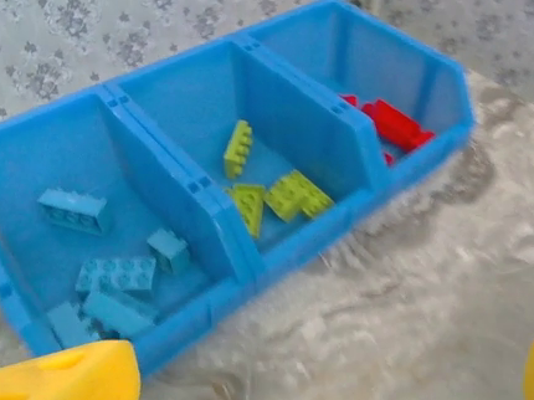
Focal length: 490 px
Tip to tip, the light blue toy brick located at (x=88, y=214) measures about 6.8 centimeters.
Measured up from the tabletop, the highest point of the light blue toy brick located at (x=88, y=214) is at 3.5 centimeters.
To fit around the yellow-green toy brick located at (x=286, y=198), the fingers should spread 3.7 centimeters.
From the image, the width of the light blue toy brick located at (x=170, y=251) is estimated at 3.0 centimeters.
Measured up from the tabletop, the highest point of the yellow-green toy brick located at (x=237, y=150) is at 3.5 centimeters.
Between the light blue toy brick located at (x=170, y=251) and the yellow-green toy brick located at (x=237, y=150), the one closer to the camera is the light blue toy brick.
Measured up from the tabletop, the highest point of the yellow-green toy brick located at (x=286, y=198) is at 2.8 centimeters.
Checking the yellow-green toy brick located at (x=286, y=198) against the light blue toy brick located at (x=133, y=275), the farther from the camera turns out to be the yellow-green toy brick.
